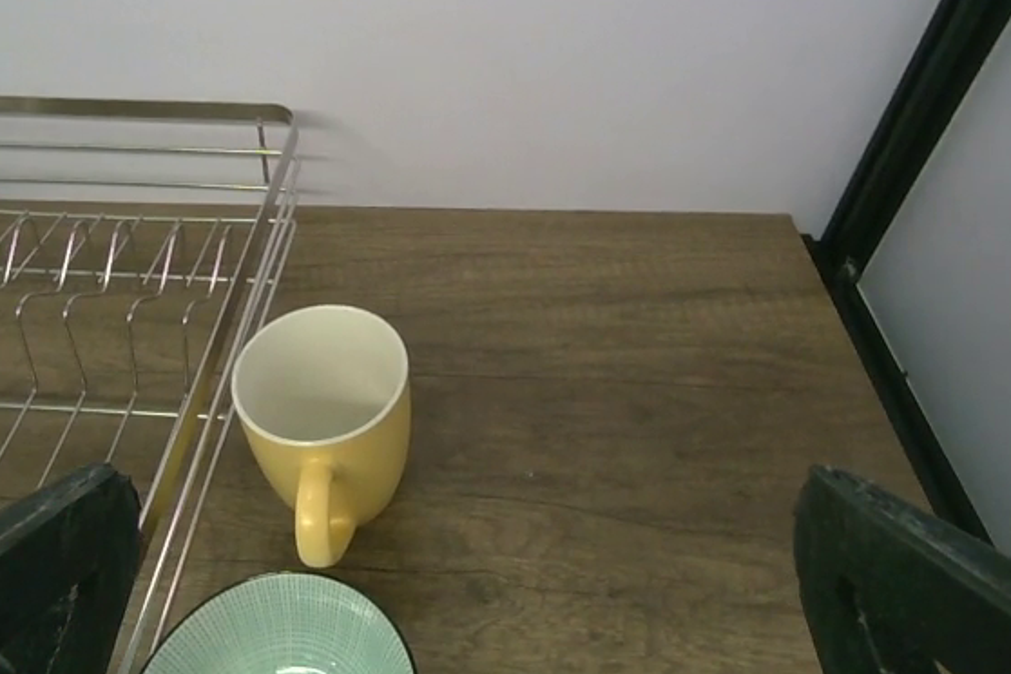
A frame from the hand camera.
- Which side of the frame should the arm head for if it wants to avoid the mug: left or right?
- right
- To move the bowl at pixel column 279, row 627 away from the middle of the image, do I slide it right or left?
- left
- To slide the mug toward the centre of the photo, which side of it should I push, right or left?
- left
